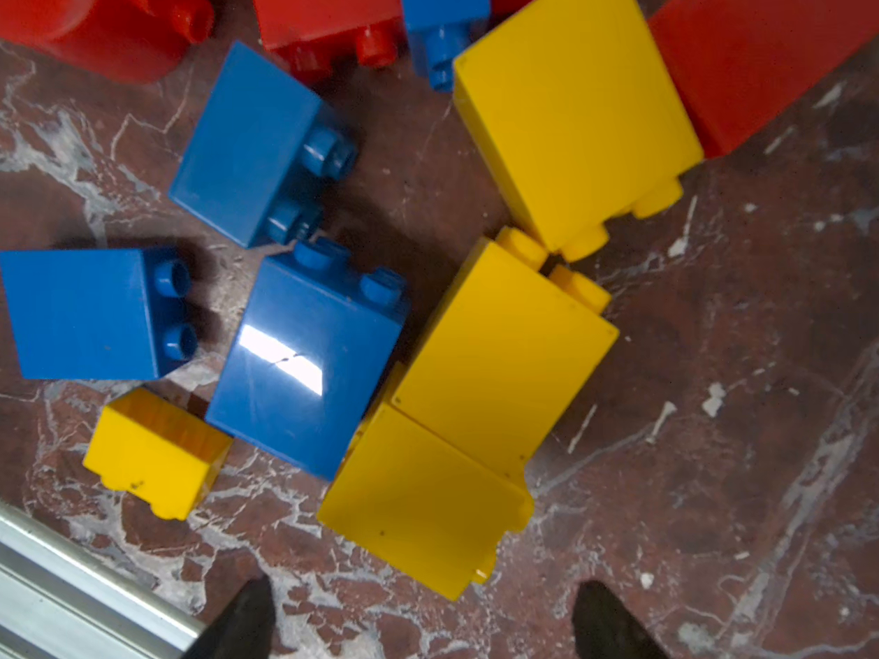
If the aim is to nudge the yellow brick at (x=571, y=111) so it ends up nearer the blue brick at (x=269, y=149), should the gripper contact the yellow brick at (x=571, y=111) on its left or right side from the camera's perspective?
A) left B) right
Answer: B
Numbering them 1 and 2 from the left in this photo, which gets number 1, the yellow brick at (x=571, y=111) or the blue lego at (x=325, y=318)?
A) the blue lego B) the yellow brick
Answer: A
Which of the image's two halves, right or left, should you print if you want the blue brick at (x=269, y=149) in the print?
A) left B) right
Answer: A
